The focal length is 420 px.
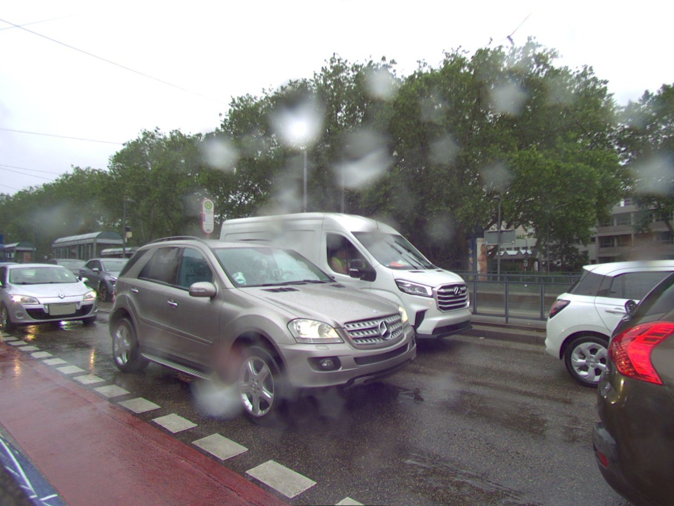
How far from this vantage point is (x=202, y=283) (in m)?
4.34

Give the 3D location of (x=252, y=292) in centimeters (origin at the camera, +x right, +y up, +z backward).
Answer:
(-84, -37, -419)

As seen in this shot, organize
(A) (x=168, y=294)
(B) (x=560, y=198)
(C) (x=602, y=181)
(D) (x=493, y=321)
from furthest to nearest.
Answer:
(C) (x=602, y=181), (B) (x=560, y=198), (D) (x=493, y=321), (A) (x=168, y=294)

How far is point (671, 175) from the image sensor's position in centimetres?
3949

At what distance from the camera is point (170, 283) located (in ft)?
16.0

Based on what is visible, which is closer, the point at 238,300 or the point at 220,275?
the point at 238,300

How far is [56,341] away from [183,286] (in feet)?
20.9

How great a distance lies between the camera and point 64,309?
9422mm

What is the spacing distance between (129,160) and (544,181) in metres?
57.0

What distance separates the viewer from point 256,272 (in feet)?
18.8

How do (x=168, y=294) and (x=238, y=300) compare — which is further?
(x=168, y=294)

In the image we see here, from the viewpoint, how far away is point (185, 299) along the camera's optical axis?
4567mm

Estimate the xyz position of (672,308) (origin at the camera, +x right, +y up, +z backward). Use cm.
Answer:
(163, -26, -200)

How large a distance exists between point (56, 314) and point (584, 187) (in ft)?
98.0

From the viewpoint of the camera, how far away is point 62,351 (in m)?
9.33

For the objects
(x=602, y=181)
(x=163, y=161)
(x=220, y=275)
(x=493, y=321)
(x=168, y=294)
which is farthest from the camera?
(x=163, y=161)

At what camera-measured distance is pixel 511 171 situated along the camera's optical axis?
32.1 m

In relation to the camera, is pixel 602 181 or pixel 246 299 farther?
pixel 602 181

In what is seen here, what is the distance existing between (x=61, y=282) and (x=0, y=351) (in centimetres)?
248

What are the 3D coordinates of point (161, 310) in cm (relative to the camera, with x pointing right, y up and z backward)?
(-205, -66, -496)

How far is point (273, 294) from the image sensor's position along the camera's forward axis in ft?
13.3

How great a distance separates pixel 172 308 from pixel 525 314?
322 inches

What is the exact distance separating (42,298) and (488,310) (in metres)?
10.4
